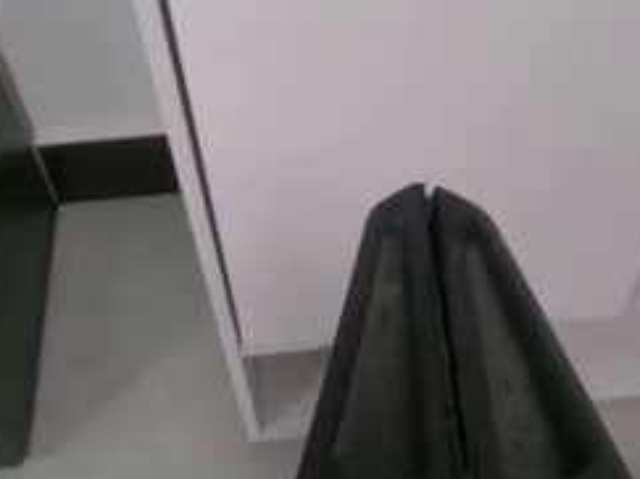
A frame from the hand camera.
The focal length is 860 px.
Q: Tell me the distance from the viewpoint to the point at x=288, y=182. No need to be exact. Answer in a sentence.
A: From the lens, the point at x=288, y=182 is about 45 centimetres away.
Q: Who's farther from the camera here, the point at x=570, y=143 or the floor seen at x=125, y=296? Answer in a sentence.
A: Between the point at x=570, y=143 and the floor seen at x=125, y=296, the more distant from the lens is the floor seen at x=125, y=296.
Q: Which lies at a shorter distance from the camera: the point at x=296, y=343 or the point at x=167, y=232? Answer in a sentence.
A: Of the point at x=296, y=343 and the point at x=167, y=232, the lower depth value goes to the point at x=296, y=343.
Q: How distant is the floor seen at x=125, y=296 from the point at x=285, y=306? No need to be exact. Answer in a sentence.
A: In the real scene, the point at x=285, y=306 and the floor seen at x=125, y=296 are separated by 29 centimetres, point to point.
